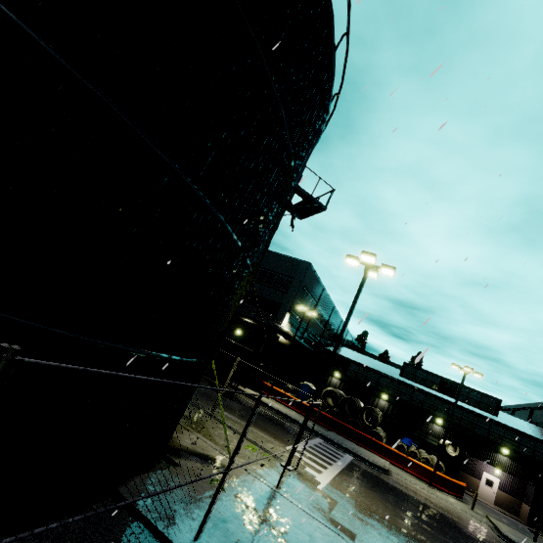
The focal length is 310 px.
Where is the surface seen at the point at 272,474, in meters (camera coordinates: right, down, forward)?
(0.06, 7.71, 11.49)

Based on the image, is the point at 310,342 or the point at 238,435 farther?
the point at 310,342

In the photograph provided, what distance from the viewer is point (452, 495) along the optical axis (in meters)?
23.7

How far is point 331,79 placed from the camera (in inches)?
383

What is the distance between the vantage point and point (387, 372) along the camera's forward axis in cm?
3847

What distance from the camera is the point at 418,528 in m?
13.1

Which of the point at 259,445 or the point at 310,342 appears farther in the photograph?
the point at 310,342

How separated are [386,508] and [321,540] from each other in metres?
8.36

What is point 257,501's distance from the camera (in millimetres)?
8528

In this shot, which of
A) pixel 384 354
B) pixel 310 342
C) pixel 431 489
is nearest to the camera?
pixel 431 489

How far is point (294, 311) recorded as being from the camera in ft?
117

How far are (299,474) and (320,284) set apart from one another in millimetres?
29151

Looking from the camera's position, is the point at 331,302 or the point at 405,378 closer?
the point at 405,378

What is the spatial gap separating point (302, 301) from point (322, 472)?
23.4 meters

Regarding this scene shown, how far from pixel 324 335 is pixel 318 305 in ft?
28.3

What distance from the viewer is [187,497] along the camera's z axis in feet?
23.6

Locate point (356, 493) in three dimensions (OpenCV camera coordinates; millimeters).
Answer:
(4048, 10529, 14144)

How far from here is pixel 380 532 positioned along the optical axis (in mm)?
10866

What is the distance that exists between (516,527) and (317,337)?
28.2 m

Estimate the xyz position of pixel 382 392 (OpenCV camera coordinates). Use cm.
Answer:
(1309, 1440, 3573)

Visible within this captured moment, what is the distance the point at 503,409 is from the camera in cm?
6627

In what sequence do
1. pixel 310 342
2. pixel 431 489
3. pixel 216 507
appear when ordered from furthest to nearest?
pixel 310 342
pixel 431 489
pixel 216 507

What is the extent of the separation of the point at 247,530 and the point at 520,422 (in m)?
44.9
